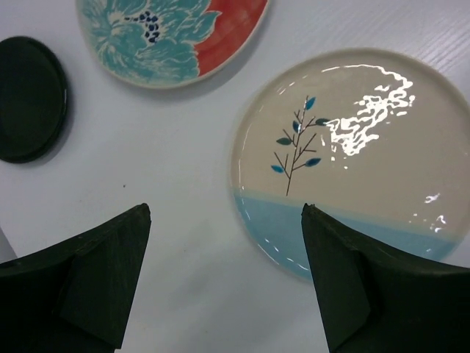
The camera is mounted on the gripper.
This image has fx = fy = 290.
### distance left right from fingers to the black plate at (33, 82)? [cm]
Left by 23.6 centimetres.

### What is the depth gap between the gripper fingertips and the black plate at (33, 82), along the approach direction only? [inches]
8.9 inches.

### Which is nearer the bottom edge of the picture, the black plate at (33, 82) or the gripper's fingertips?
The gripper's fingertips.

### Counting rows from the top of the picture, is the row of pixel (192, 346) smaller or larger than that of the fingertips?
Larger.

